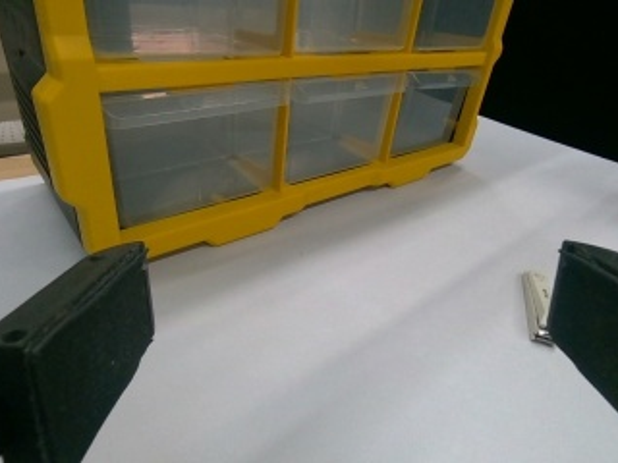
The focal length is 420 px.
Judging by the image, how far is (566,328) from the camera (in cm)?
8.6

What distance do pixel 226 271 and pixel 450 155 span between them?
28.9 centimetres

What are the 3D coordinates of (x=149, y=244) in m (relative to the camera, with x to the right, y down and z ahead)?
(-0.095, 0.008, 0.249)

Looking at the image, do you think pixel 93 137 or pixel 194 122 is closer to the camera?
pixel 93 137

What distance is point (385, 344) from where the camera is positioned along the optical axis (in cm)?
23.0

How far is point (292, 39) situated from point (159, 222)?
14.0cm

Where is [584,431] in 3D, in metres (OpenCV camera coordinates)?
(0.130, 0.094, 0.198)

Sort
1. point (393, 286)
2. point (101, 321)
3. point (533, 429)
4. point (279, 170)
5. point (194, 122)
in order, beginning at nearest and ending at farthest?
1. point (101, 321)
2. point (533, 429)
3. point (194, 122)
4. point (393, 286)
5. point (279, 170)

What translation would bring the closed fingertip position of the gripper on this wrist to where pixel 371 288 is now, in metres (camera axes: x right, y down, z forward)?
(0.032, 0.029, 0.156)

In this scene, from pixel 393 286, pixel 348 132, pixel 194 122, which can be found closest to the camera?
pixel 194 122

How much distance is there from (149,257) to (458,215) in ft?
0.85

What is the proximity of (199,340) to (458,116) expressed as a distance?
0.36m

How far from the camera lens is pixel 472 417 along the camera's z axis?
7.75 inches

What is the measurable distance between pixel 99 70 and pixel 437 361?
8.74 inches

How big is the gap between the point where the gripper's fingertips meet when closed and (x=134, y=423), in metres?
0.13

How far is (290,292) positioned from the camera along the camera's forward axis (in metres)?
0.26

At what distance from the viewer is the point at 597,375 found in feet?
0.26

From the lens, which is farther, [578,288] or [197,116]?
[197,116]

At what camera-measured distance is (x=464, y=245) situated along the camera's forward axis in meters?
0.33

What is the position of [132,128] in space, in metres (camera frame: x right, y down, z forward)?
(-0.095, -0.056, 0.224)

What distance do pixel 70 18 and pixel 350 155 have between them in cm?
23.0

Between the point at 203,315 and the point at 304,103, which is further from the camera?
the point at 304,103

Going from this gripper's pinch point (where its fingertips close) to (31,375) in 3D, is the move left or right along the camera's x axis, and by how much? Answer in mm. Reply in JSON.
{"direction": "left", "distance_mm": 43}

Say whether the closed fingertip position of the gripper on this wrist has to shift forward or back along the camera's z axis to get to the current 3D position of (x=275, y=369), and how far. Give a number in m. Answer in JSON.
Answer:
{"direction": "forward", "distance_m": 0.094}

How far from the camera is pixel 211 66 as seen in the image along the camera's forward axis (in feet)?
0.75

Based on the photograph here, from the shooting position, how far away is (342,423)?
187mm

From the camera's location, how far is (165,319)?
226mm
